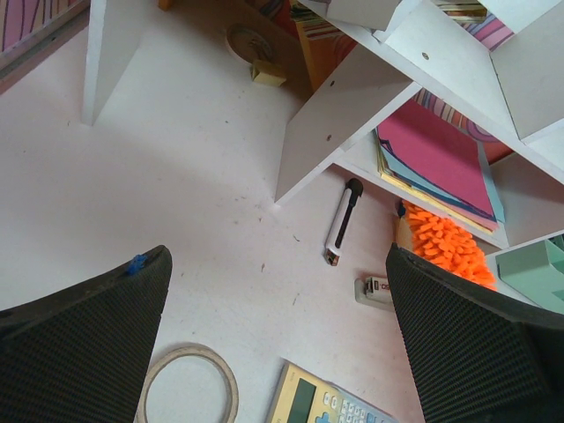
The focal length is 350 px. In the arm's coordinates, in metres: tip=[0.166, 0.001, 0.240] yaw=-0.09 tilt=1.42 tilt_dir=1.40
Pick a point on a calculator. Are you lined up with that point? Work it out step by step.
Calculator: pixel (306, 398)
Going straight down, the gripper lands at: (155, 337)
Gap right in the picture: about 0.159 m
Gap up in the picture: about -0.049 m
Picture right, in the arm's axes = (cos(yaw), sin(yaw)) = (cos(-0.09), sin(-0.09)) = (0.996, -0.090)
Picture up, in the arm's axes = (-sin(yaw), cos(yaw)) = (0.090, 0.996)
Move = gap right * picture right + gap up * picture up = 0.159 * (0.996, -0.090) + (-0.049) * (0.090, 0.996) = (0.154, -0.063) m
New position = tip + move = (0.166, 0.001) + (0.154, -0.063) = (0.320, -0.062) m
Distance to move = sqrt(0.154^2 + (-0.063)^2) = 0.166 m
Lined up (within 0.02 m)? 0.166 >= 0.02, so no
